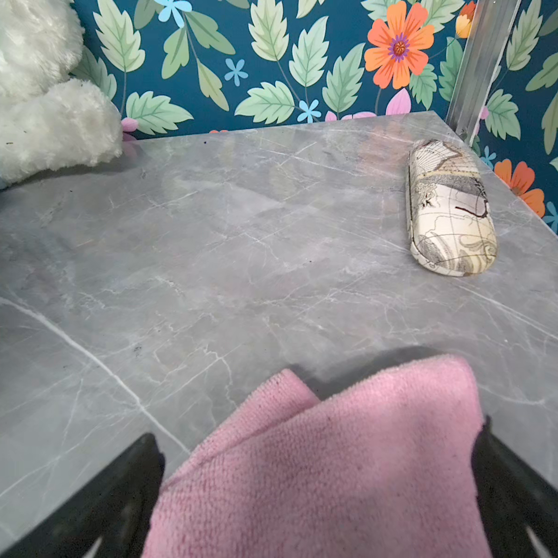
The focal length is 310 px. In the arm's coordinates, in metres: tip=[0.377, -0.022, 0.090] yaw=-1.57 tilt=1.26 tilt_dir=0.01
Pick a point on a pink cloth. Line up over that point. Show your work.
Pink cloth: at (340, 477)
Going straight down, the gripper lands at: (309, 490)
Error right in the picture ≈ 0.013 m
Error up in the picture ≈ 0.004 m
Picture right, in the arm's axes = (cos(yaw), sin(yaw)) = (cos(-1.57), sin(-1.57)) = (0.001, -1.000)
Picture up, in the arm's axes = (-sin(yaw), cos(yaw)) = (1.000, 0.001)
Move = error right * picture right + error up * picture up = 0.013 * (0.001, -1.000) + 0.004 * (1.000, 0.001) = (0.004, -0.013) m
New position = tip + move = (0.377, -0.022) + (0.004, -0.013) = (0.381, -0.035) m
Length of the move = sqrt(0.004^2 + (-0.013)^2) = 0.014 m
Already lined up (within 0.02 m)? 0.014 < 0.02, so yes
